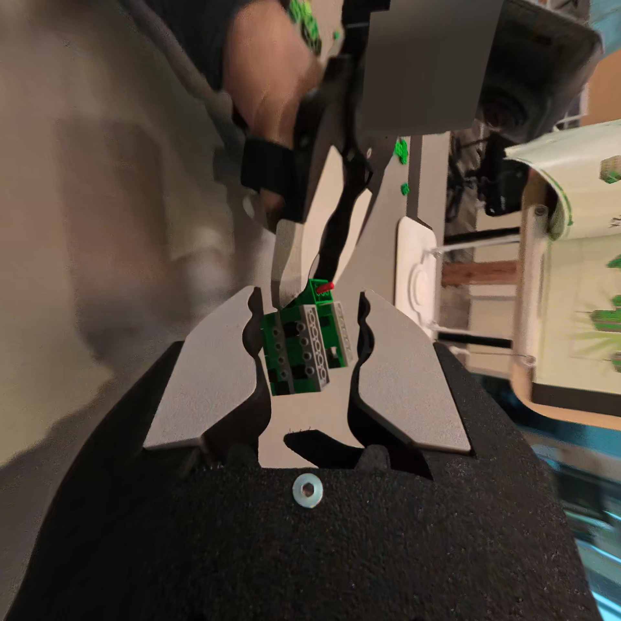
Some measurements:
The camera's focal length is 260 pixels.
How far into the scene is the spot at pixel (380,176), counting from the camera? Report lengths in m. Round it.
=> 0.19 metres.
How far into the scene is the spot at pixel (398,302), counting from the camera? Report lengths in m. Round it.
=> 0.42 metres.
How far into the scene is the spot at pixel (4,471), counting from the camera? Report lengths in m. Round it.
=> 0.13 metres.
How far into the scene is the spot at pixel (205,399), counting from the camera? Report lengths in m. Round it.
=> 0.07 metres.
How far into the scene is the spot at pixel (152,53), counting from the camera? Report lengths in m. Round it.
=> 0.16 metres.
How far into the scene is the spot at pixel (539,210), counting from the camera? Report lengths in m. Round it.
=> 0.33 metres.
